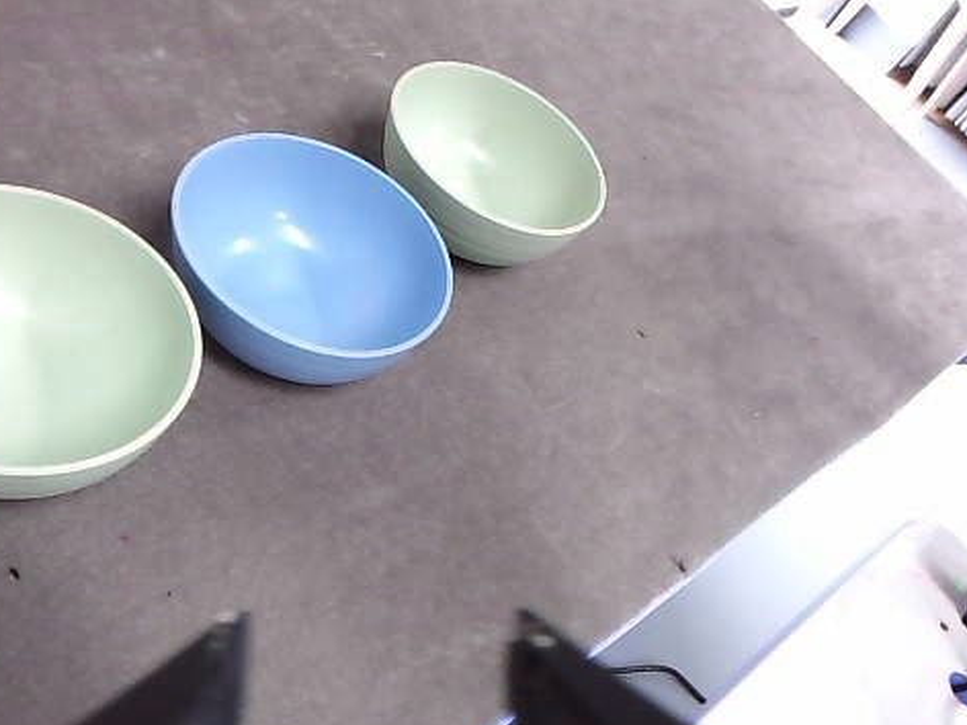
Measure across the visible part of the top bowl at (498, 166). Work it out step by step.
Real span: about 13.8 cm
Opposite edges: (417, 66), (558, 245)
Span in pixels = sqrt((558 - 417)^2 + (245 - 66)^2) = 228 px
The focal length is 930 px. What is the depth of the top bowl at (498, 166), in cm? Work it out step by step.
Distance from the camera = focal length * real span / span in pixels = 930 * 13.8 / 228 = 56.3 cm
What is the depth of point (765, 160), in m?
0.774
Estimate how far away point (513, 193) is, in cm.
59.4
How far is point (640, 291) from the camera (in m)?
0.607
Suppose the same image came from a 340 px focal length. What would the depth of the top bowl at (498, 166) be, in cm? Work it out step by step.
Distance from the camera = focal length * real span / span in pixels = 340 * 13.8 / 228 = 20.6 cm
